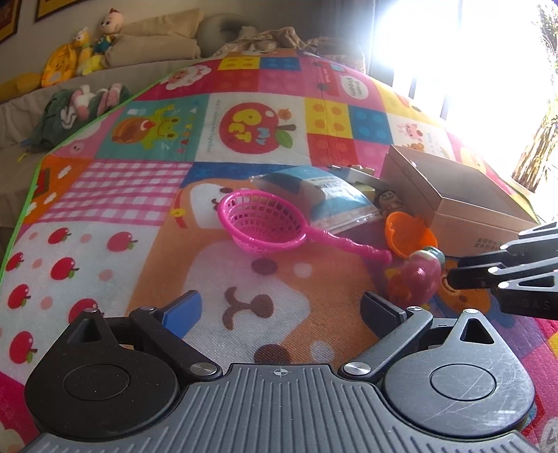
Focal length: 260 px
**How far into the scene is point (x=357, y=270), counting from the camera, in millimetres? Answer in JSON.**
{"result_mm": 236}

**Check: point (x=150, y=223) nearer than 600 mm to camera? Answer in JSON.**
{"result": true}

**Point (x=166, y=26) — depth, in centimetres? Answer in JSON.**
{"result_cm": 87.9}

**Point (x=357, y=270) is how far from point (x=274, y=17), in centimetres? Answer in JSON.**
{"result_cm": 136.6}

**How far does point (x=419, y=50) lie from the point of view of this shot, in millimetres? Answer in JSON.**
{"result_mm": 2337}

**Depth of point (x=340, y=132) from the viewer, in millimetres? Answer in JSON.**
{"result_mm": 503}

